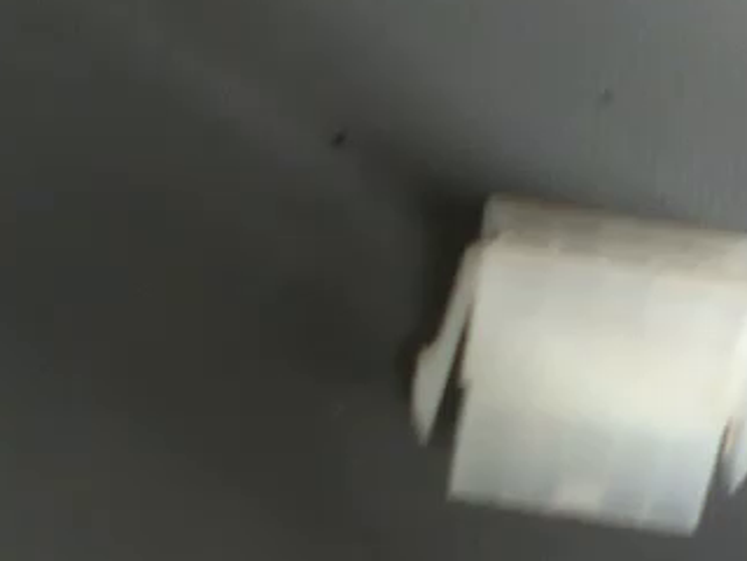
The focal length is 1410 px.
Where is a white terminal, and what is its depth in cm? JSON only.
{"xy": [596, 361], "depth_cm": 11.8}
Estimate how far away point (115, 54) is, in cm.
11.9
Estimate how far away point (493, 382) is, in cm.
11.9
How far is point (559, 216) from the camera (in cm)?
12.3
